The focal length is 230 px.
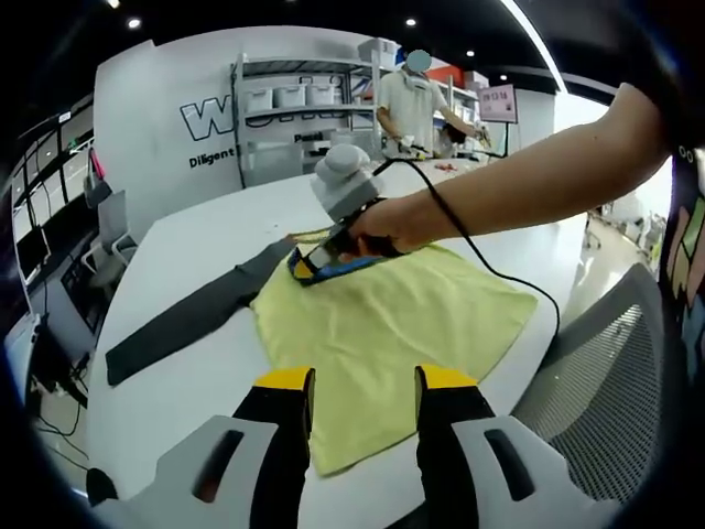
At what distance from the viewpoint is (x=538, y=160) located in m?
0.148

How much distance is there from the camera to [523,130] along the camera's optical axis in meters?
3.507

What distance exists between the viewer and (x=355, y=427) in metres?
0.173

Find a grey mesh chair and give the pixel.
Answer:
[606,364]

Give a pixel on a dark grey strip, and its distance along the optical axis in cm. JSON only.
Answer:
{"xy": [187, 320], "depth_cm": 28.1}

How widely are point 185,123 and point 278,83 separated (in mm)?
1158

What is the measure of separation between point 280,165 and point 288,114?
3.234 ft

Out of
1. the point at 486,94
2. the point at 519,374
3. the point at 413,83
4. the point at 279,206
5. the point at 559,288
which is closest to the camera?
the point at 519,374

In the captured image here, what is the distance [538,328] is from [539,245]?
308 millimetres

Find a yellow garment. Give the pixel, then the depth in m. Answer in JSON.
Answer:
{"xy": [397, 320], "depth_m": 0.286}

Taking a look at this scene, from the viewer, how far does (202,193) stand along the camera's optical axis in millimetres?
2096

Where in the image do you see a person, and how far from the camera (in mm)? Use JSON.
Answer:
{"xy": [412, 98], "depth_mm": 1253}

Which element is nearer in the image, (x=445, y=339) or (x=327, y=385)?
(x=327, y=385)

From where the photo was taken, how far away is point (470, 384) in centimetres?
8.4

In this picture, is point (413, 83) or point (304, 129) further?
point (304, 129)

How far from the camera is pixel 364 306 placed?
0.308m

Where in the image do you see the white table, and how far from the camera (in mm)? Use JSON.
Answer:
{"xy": [198, 243], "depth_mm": 513}

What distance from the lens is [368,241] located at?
0.892 feet

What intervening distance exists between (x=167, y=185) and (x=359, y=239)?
8.693 ft

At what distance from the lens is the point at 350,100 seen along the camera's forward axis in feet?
8.555

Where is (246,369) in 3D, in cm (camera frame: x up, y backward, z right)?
(-11.9, -22.3, -12.6)

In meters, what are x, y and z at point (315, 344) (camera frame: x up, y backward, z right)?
(-0.093, -0.257, -0.049)
